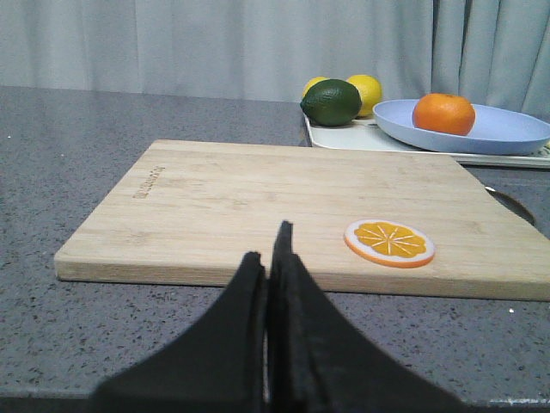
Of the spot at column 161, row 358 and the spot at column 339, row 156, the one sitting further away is the spot at column 339, row 156.
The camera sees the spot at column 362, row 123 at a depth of 65.6 centimeters.
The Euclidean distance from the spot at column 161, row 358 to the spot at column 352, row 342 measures 3.3 centimeters.
